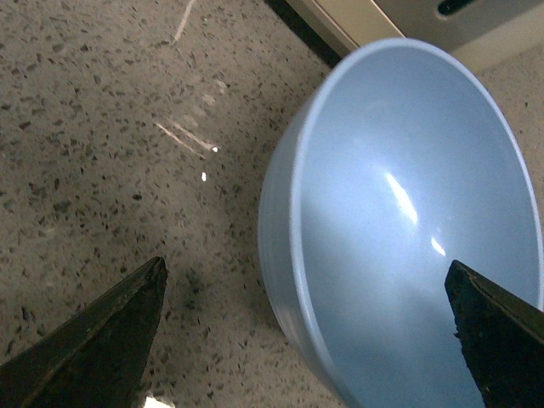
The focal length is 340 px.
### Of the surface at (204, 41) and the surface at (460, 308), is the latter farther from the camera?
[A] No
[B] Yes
[A]

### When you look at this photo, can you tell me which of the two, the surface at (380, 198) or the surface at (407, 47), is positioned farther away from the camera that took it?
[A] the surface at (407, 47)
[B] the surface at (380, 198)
[B]

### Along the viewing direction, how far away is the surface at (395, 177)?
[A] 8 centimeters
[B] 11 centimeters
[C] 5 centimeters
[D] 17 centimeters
[D]

